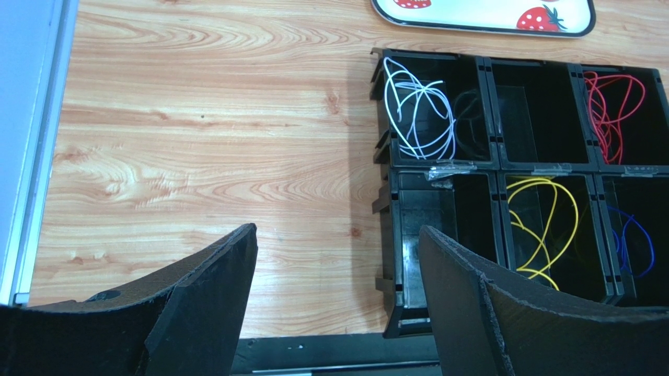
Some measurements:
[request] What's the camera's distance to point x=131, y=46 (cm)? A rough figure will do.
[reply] 42
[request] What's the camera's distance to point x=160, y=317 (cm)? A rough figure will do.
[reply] 7
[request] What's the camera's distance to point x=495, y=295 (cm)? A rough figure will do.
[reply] 8
